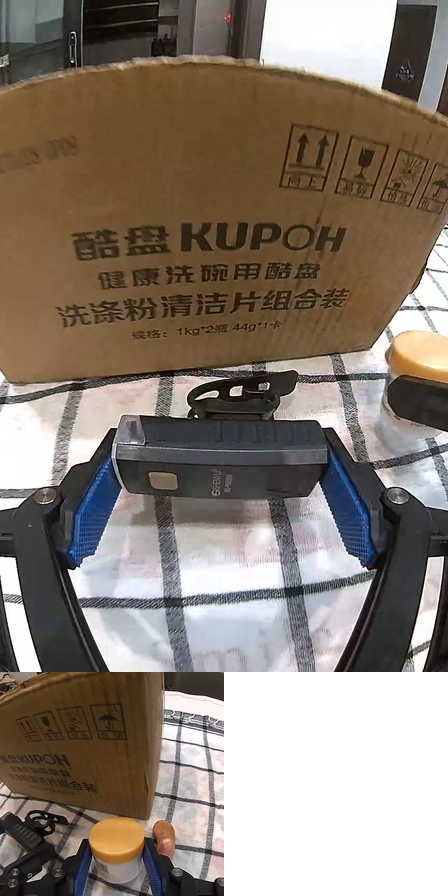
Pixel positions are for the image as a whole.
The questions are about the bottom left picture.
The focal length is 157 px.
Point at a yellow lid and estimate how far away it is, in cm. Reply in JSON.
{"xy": [116, 851], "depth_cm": 9.8}
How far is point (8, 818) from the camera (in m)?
0.141
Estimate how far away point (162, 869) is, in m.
0.080
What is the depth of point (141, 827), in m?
0.115
